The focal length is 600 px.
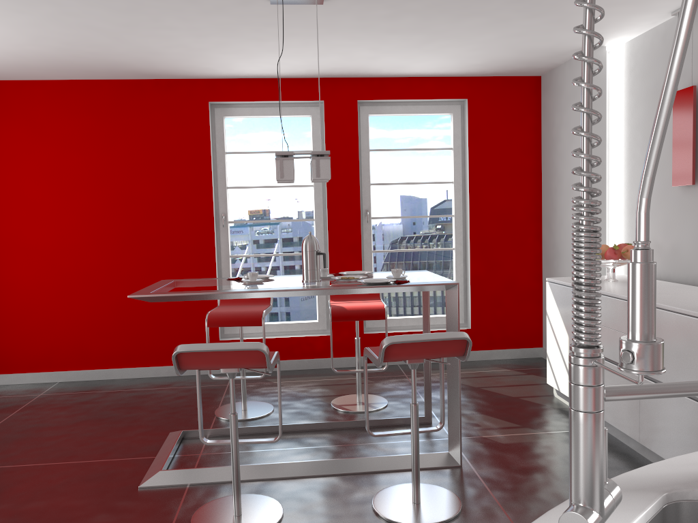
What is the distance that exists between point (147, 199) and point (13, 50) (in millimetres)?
1520

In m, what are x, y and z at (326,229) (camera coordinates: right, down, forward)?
(-0.20, -0.29, 5.55)

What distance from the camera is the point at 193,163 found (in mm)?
5278

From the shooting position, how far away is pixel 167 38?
407 centimetres

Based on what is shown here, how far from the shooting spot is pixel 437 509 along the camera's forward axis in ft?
9.08

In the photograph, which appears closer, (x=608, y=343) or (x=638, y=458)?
(x=638, y=458)

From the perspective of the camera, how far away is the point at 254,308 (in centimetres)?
428

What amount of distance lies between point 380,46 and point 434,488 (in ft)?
10.0

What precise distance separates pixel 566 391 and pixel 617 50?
2.61 metres

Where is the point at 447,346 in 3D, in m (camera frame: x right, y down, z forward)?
(0.43, 0.37, 2.62)

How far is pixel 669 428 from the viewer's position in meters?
3.00

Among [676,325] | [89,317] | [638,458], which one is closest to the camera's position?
[676,325]

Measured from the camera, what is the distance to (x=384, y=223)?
18.3 feet

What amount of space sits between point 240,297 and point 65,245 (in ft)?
9.22

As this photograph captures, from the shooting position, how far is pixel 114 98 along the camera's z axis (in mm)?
5180

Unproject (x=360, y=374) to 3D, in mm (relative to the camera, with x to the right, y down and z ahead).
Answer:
(82, 819, 4388)

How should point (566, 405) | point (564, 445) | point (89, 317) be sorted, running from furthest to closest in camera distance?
point (89, 317), point (566, 405), point (564, 445)

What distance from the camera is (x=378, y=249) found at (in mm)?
5605

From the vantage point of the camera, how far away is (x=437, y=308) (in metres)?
5.69

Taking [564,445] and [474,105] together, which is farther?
[474,105]

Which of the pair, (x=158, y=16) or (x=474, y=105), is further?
(x=474, y=105)

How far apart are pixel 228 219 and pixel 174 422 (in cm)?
199

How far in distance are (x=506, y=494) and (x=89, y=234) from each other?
4034mm
